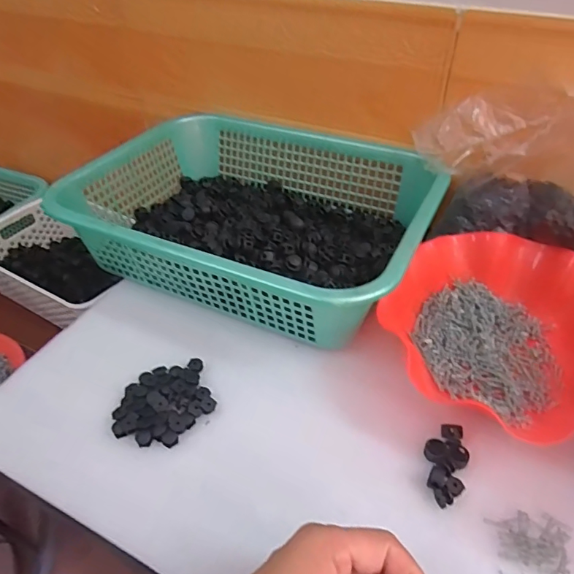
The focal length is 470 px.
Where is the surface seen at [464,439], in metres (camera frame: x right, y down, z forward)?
(0.144, 0.123, 0.385)

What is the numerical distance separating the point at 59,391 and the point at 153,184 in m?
0.319

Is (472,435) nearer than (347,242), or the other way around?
(472,435)

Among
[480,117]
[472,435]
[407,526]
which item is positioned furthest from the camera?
[480,117]

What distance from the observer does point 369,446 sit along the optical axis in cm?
39.5

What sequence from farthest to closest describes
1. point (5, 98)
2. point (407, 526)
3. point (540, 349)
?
point (5, 98)
point (540, 349)
point (407, 526)

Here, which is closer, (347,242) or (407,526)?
(407,526)

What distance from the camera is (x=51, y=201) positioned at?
507 millimetres

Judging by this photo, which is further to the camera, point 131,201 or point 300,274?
point 131,201

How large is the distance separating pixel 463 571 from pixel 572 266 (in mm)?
303

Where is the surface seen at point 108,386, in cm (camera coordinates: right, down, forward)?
(-16.2, 9.1, 43.1)

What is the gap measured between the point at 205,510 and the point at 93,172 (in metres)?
0.397

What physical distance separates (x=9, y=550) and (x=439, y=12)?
1.305m

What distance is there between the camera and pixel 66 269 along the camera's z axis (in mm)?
800

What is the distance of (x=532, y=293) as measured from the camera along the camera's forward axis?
0.482 metres

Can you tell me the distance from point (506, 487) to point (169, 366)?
30.2cm

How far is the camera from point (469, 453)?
14.81 inches

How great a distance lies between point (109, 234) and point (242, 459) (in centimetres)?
25.9

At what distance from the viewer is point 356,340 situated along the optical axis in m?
0.484

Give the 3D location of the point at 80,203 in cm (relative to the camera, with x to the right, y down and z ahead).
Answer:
(-23.5, -9.5, 54.1)

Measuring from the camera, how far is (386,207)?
612 millimetres

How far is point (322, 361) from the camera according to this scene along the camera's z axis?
0.463 m

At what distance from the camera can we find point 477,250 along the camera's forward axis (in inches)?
19.75
